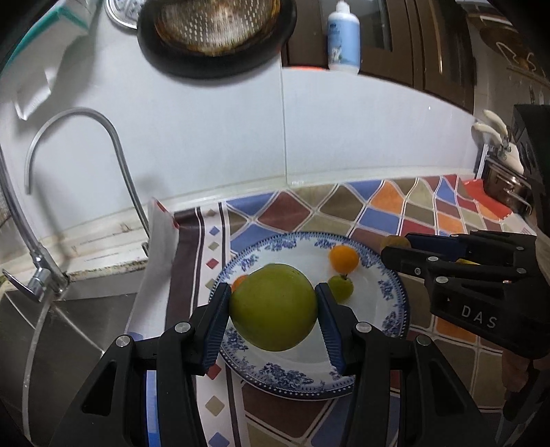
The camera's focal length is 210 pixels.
distance camera the plate at column 395, row 295
Answer:
From the viewpoint of this photo, the plate at column 395, row 295 is 7.9 inches away.
Work out which of the spot at column 349, row 391 and the green fruit at column 273, row 311 is closer to the camera.
Answer:
Between the spot at column 349, row 391 and the green fruit at column 273, row 311, the one more in the foreground is the green fruit at column 273, row 311.
How far does the spot at column 392, row 147 lie from the point of view of this shot?
Answer:
The camera is separated from the spot at column 392, row 147 by 14.5 inches.
Judging from the image, how far is the plate at column 395, row 295 from the green fruit at column 273, row 311?
Answer:
The direct distance between the plate at column 395, row 295 and the green fruit at column 273, row 311 works out to 7.0 inches.
Camera distance of the spot at column 228, row 217?
Answer:
From the lens, the spot at column 228, row 217 is about 13.4 inches away.
